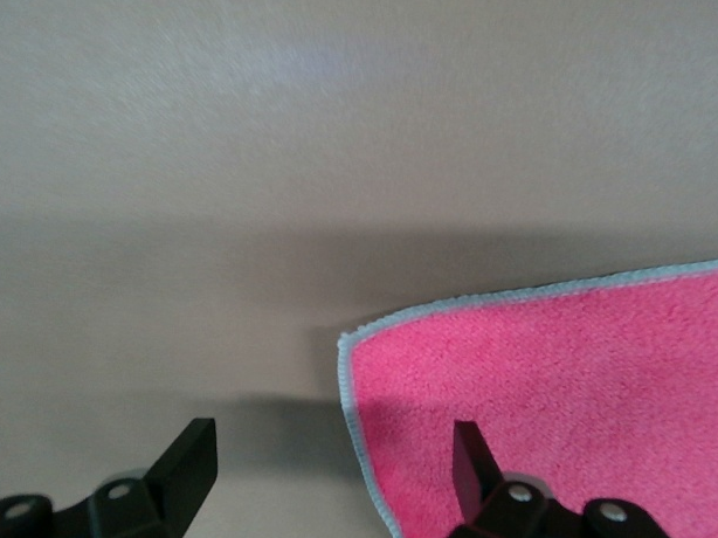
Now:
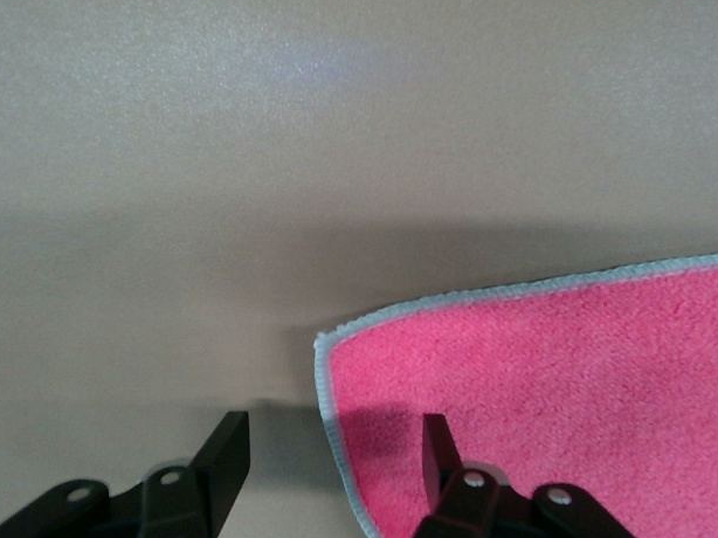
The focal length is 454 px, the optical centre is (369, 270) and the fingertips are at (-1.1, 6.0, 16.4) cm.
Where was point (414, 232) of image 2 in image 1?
[428, 240]
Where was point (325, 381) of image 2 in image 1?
[347, 378]
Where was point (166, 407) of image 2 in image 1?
[197, 400]
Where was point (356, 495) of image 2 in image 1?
[373, 483]
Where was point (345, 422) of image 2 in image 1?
[364, 415]
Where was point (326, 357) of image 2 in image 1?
[348, 355]
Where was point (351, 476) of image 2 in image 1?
[369, 466]
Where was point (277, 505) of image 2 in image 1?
[299, 493]
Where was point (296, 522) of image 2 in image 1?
[317, 508]
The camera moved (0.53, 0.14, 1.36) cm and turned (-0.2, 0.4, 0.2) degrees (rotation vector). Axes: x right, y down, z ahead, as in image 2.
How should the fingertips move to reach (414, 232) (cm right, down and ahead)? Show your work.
Same point in image 1: (428, 240)
Lens distortion: small
Corrected for the turn = (428, 240) rotated by (0.2, -0.4, -0.2) degrees = (425, 238)
Parallax in x = 425 - 414 = 11 px
Pixels from centre = 425 - 369 = 56 px
Depth = (focal length * move right - pixels from centre * move ahead) / parallax = (454 * 0.53 - 56 * 1.36) / 11 = (240.62 - 76.16) / 11 = 164.46 / 11 = 15.0 cm
Right of the camera = (x - centre x) * depth / focal length = (414 - 369) * 15.0 / 454 = 1.5 cm
Down from the camera = (y - centre y) * depth / focal length = (232 - 270) * 15.0 / 454 = -1.3 cm
From the fingertips = (right, down, depth) - fingertips = (1.5, -1.3, 15.0) - (-1.1, 6.0, 16.4) = (2.6, -7.3, -1.4) cm
Between the fingers? no
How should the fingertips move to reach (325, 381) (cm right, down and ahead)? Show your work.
Same point in image 1: (347, 378)
Lens distortion: small
Corrected for the turn = (347, 378) rotated by (0.2, -0.4, -0.2) degrees = (344, 376)
Parallax in x = 344 - 325 = 19 px
Pixels from centre = 344 - 369 = -25 px
Depth = (focal length * move right - pixels from centre * move ahead) / parallax = (454 * 0.53 - (-25) * 1.36) / 19 = (240.62 - (-34)) / 19 = 274.62 / 19 = 14.5 cm
Right of the camera = (x - centre x) * depth / focal length = (325 - 369) * 14.5 / 454 = -1.4 cm
Down from the camera = (y - centre y) * depth / focal length = (381 - 270) * 14.5 / 454 = 3.5 cm
From the fingertips = (right, down, depth) - fingertips = (-1.4, 3.5, 14.5) - (-1.1, 6.0, 16.4) = (-0.3, -2.5, -1.9) cm
Between the fingers? no
